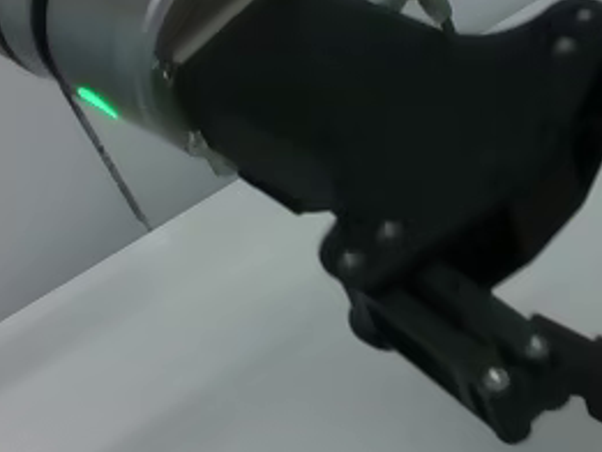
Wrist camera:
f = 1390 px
> Tell me the distance from the viewpoint to pixel (93,24).
[A] 0.344 m
[B] 1.390 m
[C] 0.692 m
A
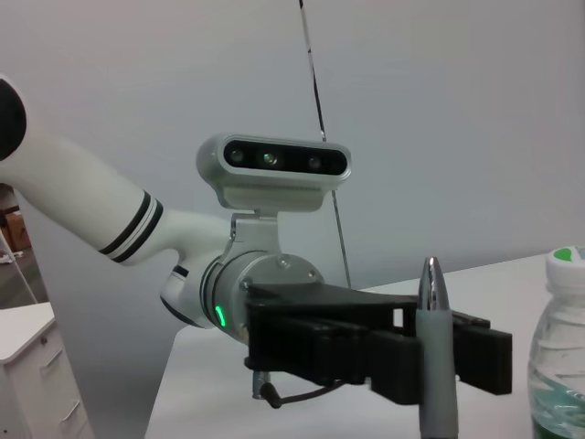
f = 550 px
> Tell me the distance from the viewpoint to pixel (91,48).
[A] 0.692 m
[B] 2.448 m
[C] 1.301 m
A
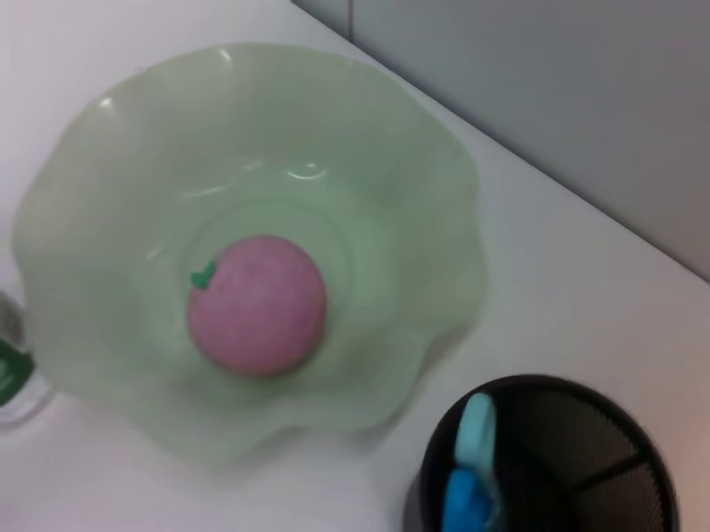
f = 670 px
> Tell me the distance from the viewpoint to pixel (354,435).
[A] 0.323 m
[B] 0.175 m
A
